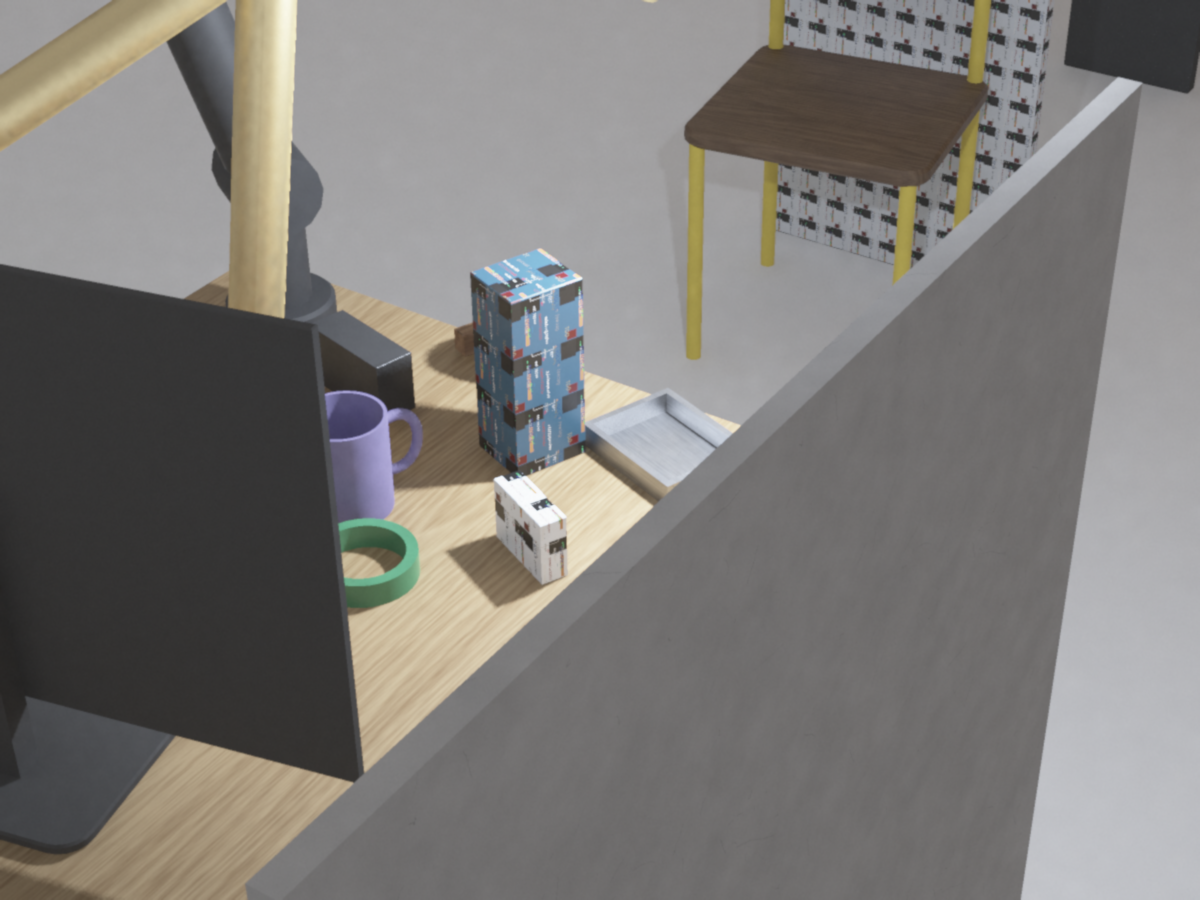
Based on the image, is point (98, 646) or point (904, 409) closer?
point (904, 409)

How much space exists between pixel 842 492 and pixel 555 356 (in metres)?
0.592

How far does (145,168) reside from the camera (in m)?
4.446

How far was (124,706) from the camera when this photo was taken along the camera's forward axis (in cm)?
152.7

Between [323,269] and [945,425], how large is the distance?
2759mm

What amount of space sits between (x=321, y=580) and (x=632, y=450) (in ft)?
2.014

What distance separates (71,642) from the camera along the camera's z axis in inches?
59.42

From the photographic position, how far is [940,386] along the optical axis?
141.5 cm

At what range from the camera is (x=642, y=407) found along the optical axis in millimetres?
1979

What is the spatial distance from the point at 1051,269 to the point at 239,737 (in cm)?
69.6

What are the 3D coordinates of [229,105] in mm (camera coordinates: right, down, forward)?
(-354, -329, 1964)

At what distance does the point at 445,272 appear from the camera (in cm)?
405.5

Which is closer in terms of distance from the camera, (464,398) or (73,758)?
(73,758)

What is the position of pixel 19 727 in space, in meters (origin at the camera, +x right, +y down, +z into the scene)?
(-0.441, 0.211, 1.562)

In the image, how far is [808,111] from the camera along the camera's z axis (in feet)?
11.734

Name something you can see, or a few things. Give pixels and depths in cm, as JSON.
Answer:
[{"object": "box", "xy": [529, 361], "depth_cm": 185.2}, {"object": "mug", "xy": [365, 453], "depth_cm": 181.3}]

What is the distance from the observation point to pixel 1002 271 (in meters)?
1.450

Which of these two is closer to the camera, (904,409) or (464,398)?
(904,409)
